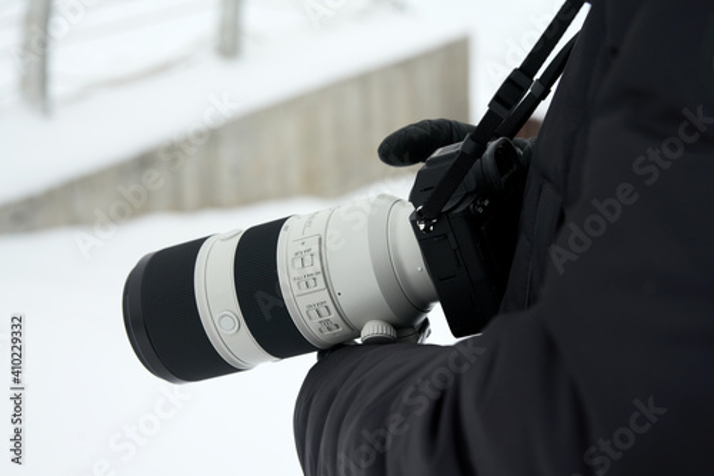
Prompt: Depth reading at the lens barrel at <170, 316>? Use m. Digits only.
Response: 0.857

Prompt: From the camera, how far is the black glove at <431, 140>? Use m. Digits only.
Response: 0.845

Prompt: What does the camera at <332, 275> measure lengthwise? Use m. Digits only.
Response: 0.262

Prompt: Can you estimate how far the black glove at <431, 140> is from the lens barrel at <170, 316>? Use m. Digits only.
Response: 0.209

